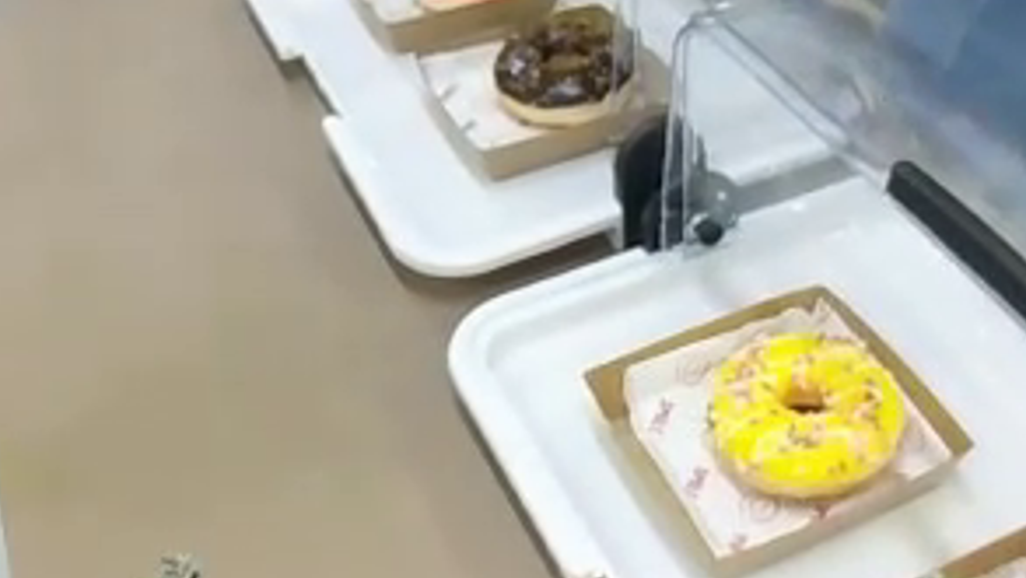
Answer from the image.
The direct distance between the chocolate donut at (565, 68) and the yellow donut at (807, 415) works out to 33.3 cm.
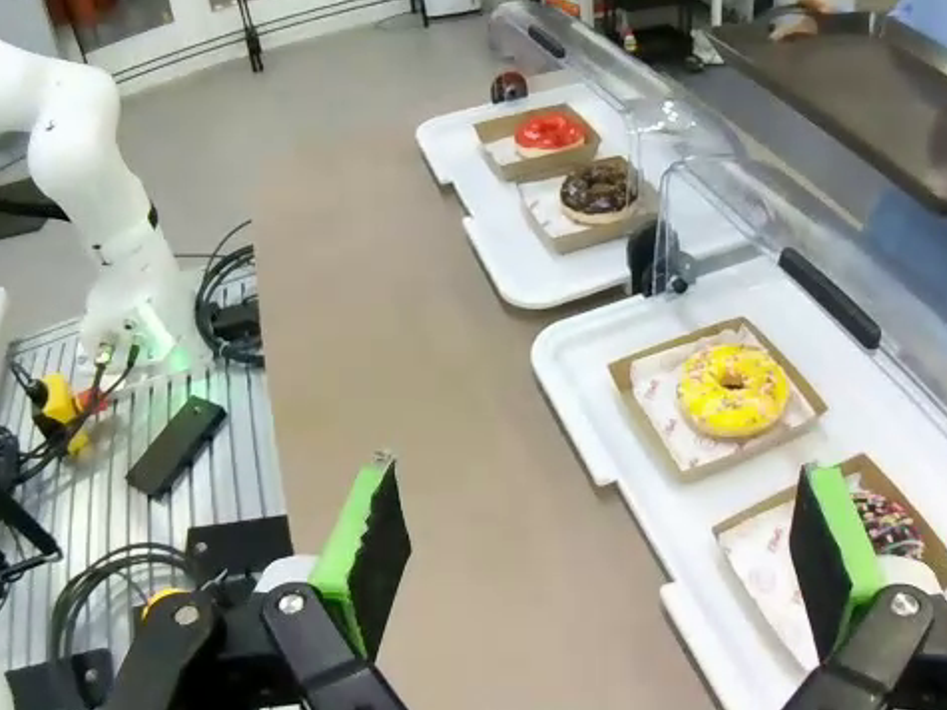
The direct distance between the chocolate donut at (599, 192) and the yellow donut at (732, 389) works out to 32.2 cm.
